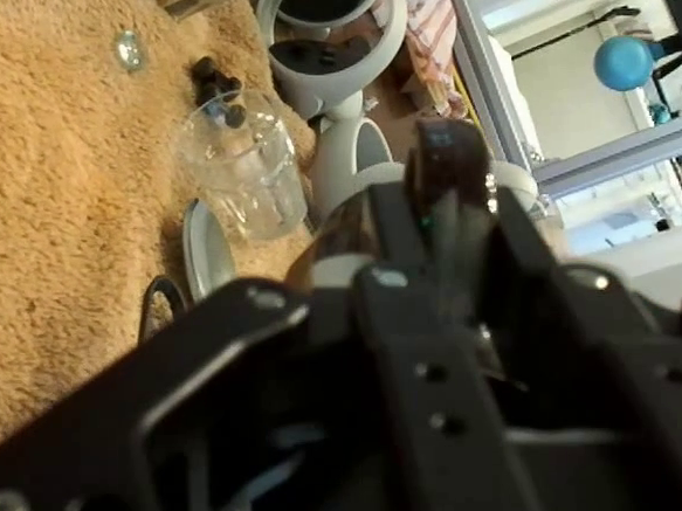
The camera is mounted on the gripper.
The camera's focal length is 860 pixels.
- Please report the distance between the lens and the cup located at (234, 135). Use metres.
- Somewhere near 0.405 m.
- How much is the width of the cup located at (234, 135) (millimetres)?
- Approximately 51 mm.
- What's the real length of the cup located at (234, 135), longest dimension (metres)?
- 0.074 m.
